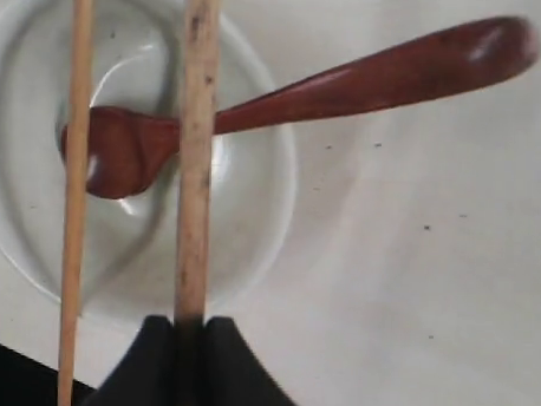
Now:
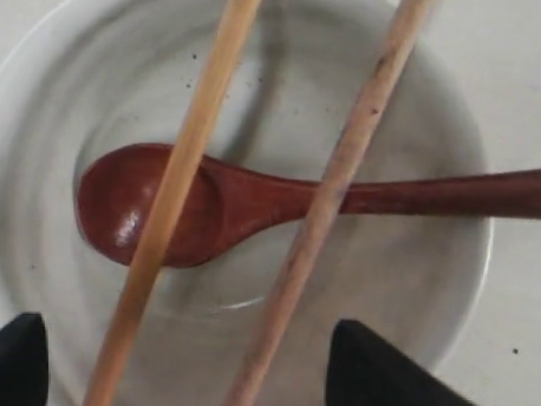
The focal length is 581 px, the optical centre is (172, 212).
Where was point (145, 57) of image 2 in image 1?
[75, 44]
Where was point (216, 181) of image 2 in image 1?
[133, 128]
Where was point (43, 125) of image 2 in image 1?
[13, 111]
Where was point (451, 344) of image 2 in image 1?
[285, 221]
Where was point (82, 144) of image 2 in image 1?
[55, 116]
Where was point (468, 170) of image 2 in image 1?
[267, 91]
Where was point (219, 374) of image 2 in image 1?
[173, 268]
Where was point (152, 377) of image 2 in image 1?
[125, 274]
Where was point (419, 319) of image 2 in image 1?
[271, 206]
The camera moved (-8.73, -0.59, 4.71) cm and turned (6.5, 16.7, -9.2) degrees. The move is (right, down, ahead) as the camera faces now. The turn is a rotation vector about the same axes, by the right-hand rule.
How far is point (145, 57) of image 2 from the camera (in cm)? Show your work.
In image 1: (75, 44)
Lens distortion: small
Without the rotation = (75, 44) rotated by (-6.5, -16.7, 9.2) degrees = (-81, 74)
Disparity in x = -81 - 145 = -226 px
Pixels from centre = -81 - 172 = -253 px
Depth = (focal length × move right - pixels from centre × move ahead) / disparity = (581 × (-8.73) - (-253) × 4.71) / (-226) = (-5072.13 - (-1191.63)) / (-226) = -3880.5 / (-226) = 17.2 cm
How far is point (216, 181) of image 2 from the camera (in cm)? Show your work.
In image 1: (133, 128)
Lens distortion: small
Without the rotation = (133, 128) rotated by (-6.5, -16.7, 9.2) degrees = (-34, 172)
Disparity in x = -34 - 216 = -250 px
Pixels from centre = -34 - 172 = -206 px
Depth = (focal length × move right - pixels from centre × move ahead) / disparity = (581 × (-8.73) - (-206) × 4.71) / (-250) = (-5072.13 - (-970.26)) / (-250) = -4101.87 / (-250) = 16.4 cm
